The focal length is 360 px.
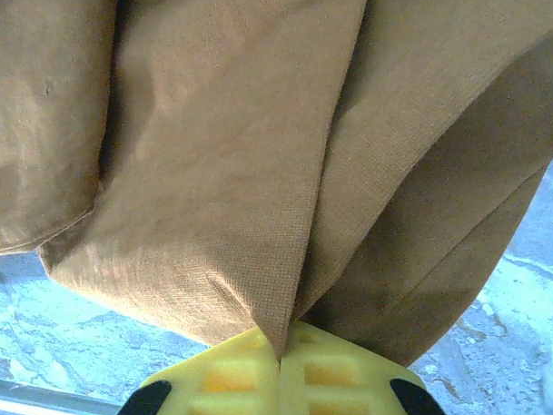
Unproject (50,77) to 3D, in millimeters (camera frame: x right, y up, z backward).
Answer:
(-90, 52, -139)

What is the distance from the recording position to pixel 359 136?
0.085m

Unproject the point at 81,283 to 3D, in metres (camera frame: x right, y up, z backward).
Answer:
(-0.088, -0.034, -0.158)

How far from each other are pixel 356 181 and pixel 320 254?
1.9 cm

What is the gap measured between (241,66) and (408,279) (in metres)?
0.091

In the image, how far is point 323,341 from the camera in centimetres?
7.8

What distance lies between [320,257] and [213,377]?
35mm

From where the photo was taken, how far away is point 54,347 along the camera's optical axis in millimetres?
242

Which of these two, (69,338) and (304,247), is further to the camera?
(69,338)

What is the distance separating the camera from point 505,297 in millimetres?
160

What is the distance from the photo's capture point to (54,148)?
0.488ft

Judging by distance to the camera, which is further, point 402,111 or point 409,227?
point 409,227

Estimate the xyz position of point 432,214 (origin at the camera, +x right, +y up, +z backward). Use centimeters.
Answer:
(4.9, -0.2, -11.1)

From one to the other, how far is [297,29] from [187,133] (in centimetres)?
5.5

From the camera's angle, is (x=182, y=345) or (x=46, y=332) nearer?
(x=182, y=345)

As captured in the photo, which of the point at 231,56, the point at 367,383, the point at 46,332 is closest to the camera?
the point at 367,383

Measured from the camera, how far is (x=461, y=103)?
0.077m

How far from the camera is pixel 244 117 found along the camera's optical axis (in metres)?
0.117

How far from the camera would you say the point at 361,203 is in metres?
0.082

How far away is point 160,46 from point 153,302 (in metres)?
0.098

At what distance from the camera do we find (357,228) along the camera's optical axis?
8.2 centimetres

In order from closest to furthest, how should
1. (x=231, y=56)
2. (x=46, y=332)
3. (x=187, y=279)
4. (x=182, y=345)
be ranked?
(x=187, y=279)
(x=231, y=56)
(x=182, y=345)
(x=46, y=332)

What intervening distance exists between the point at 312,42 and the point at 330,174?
0.047 m
